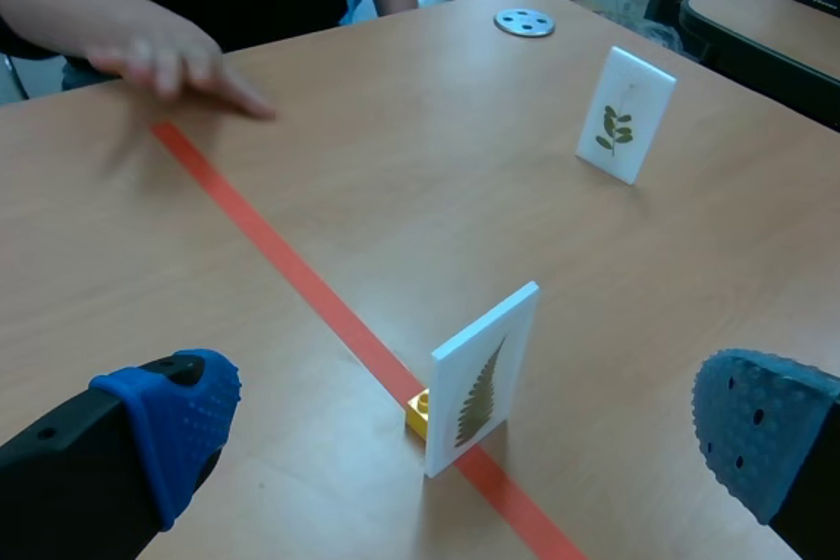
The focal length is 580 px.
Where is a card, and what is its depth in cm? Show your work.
Pixel: (632, 94)
Endpoints: (600, 168), (646, 61)
Span in the image = √((646 - 600)² + (168 - 61)²) = 116 px
Actual span ≈ 9.3 cm
Distance from the camera = focal length · actual span / span in the image = 580 · 9.3 / 116 = 46.5 cm
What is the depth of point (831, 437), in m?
0.079
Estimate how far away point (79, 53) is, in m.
0.470
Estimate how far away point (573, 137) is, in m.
0.552
